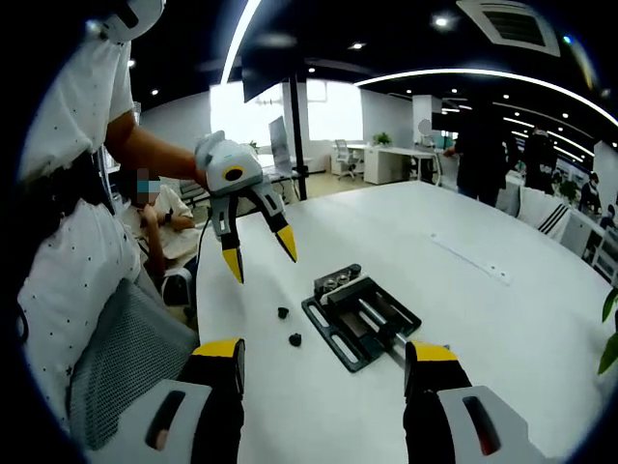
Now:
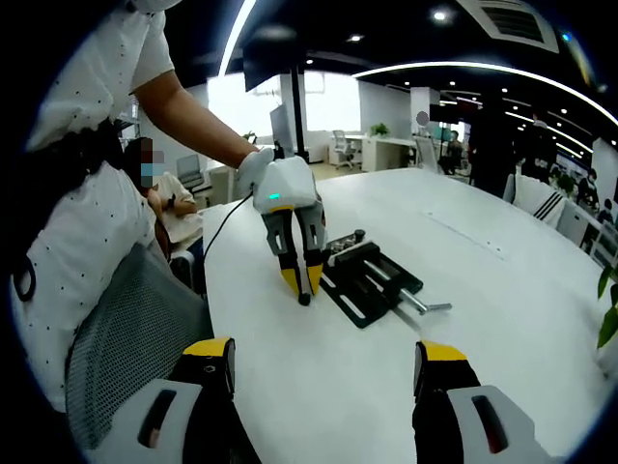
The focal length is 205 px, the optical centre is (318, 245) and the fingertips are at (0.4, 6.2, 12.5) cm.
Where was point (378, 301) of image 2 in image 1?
[372, 345]
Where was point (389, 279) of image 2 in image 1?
[385, 323]
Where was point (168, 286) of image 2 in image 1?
[157, 322]
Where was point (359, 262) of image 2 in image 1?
[354, 301]
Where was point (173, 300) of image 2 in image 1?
[163, 336]
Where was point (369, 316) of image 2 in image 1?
[362, 360]
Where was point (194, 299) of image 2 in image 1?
[185, 333]
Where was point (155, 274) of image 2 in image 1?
[144, 310]
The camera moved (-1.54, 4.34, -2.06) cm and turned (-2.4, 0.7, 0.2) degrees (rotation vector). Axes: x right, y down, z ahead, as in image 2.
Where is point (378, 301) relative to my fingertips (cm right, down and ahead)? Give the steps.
Match in image 1: (372, 345)
Lens distortion: too large to triangulate
Depth ≈ 26.7 cm
Right of the camera ≈ 8.2 cm
Down from the camera ≈ 7.6 cm
From the fingertips = (right, down, depth) - fingertips = (8.2, 7.6, 26.7) - (0.4, 6.2, 12.5) = (7.8, 1.4, 14.2) cm
If I closed now, would that point be between the fingertips? no
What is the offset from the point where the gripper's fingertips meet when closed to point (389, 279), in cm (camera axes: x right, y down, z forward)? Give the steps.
Match in image 1: (385, 323)
Lens distortion: too large to triangulate
Depth ≈ 27.8 cm
Right of the camera ≈ 10.2 cm
Down from the camera ≈ 4.9 cm
From the fingertips = (right, down, depth) - fingertips = (10.2, 4.9, 27.8) - (0.4, 6.2, 12.5) = (9.8, -1.3, 15.3) cm
If I closed now, would that point be between the fingertips? no
